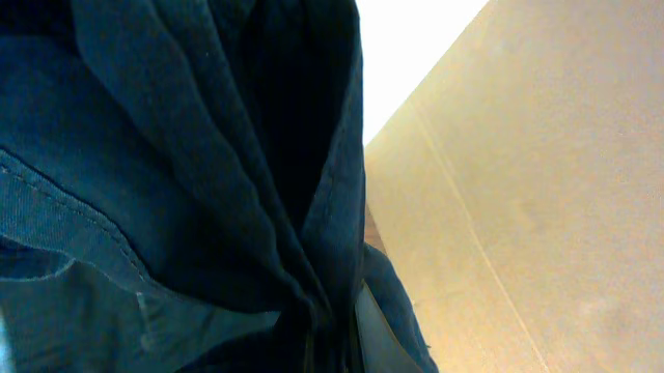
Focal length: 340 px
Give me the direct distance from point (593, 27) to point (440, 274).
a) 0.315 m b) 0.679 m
a
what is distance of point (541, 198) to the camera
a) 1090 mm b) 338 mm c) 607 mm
b
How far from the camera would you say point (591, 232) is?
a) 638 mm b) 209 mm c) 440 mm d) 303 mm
d
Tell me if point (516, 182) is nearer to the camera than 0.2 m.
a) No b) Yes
a
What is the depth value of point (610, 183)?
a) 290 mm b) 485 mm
a
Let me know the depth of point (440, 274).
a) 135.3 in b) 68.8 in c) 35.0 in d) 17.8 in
d
